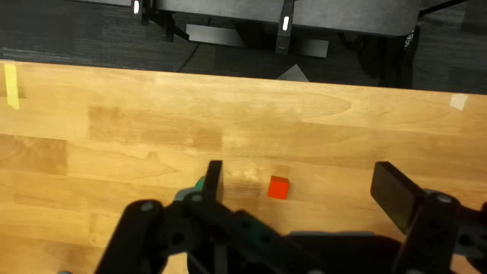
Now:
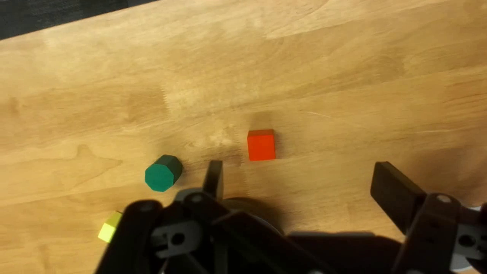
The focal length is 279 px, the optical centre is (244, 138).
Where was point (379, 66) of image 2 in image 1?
[367, 159]
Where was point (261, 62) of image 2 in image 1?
[293, 134]
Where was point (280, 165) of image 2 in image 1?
[285, 204]
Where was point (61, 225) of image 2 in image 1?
[115, 203]
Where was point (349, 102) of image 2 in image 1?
[343, 176]
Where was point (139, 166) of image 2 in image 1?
[188, 177]
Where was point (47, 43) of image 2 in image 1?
[156, 80]
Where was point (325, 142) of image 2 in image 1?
[320, 197]
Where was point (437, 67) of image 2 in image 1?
[404, 170]
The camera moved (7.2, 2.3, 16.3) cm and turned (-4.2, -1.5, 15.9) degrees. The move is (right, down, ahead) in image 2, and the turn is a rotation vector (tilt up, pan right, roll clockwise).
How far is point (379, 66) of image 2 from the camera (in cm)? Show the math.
In image 1: (367, 159)
Lens distortion: small
Corrected for the turn = (367, 159) rotated by (4.2, 1.5, -15.9) degrees = (374, 103)
Parallax in y = 103 - 66 = 37 px
Pixels from centre = 103 - 138 = -35 px
Depth = (focal length * move down - pixels from centre * move ahead) / parallax = (279 * 2.3 - (-35) * 16.3) / 37 = (641.7 - (-570.5)) / 37 = 1212.2 / 37 = 32.8 cm
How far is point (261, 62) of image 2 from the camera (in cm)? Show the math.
In image 1: (293, 134)
Lens distortion: small
Corrected for the turn = (293, 134) rotated by (4.2, 1.5, -15.9) degrees = (295, 99)
Parallax in y = 99 - 62 = 37 px
Pixels from centre = 99 - 138 = -39 px
Depth = (focal length * move down - pixels from centre * move ahead) / parallax = (279 * 2.3 - (-39) * 16.3) / 37 = (641.7 - (-635.7)) / 37 = 1277.4 / 37 = 34.5 cm
